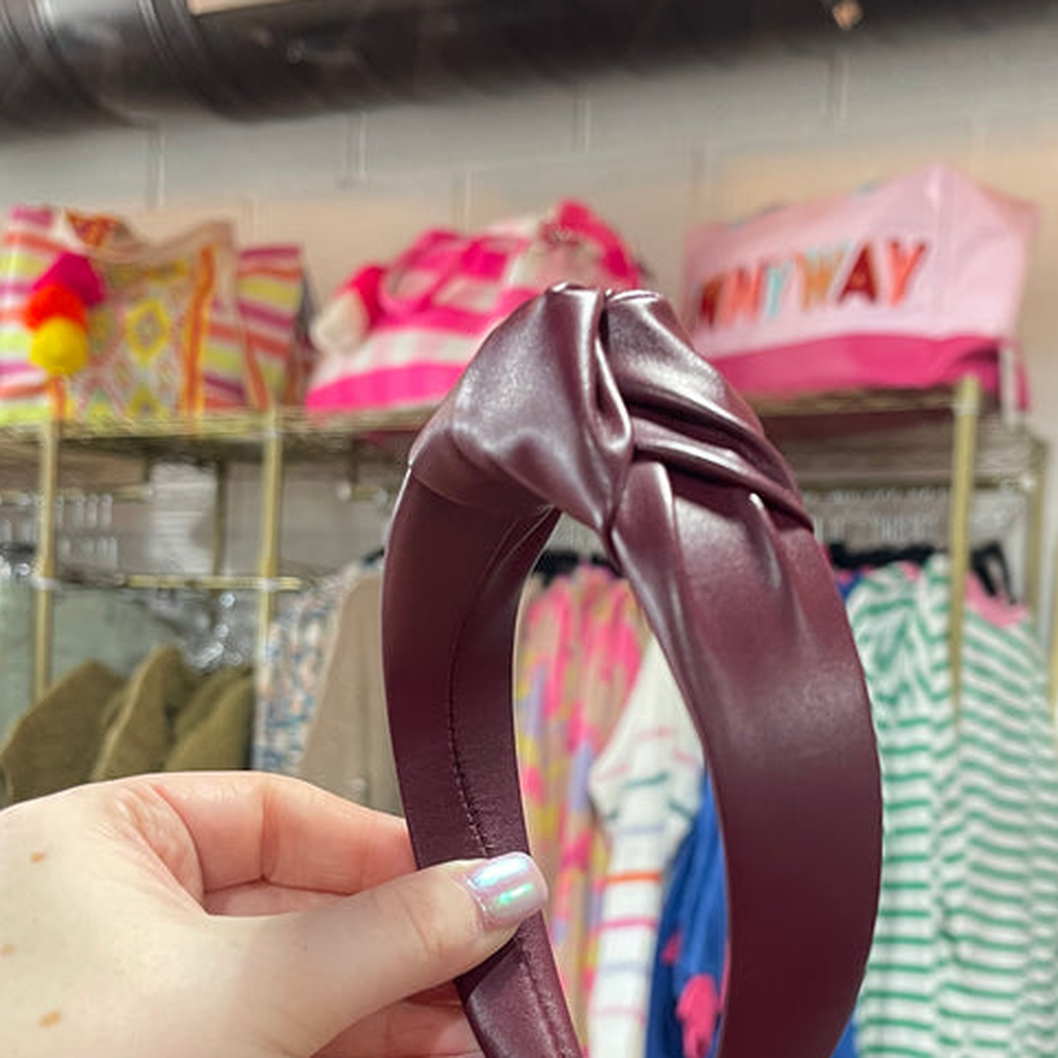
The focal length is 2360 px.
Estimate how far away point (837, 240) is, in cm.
218.2
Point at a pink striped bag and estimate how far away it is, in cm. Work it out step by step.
Position in the image: (861, 286)
Endpoints: (688, 314), (1026, 264)
Span in the image = √((1026 − 688)² + (314 − 264)²) = 342 px
Real span ≈ 31.1 cm
Depth = focal length × real span ÷ span in the image = 2360 × 31.1 ÷ 342 = 214.6 cm
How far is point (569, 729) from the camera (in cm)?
222.0
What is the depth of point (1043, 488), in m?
2.40
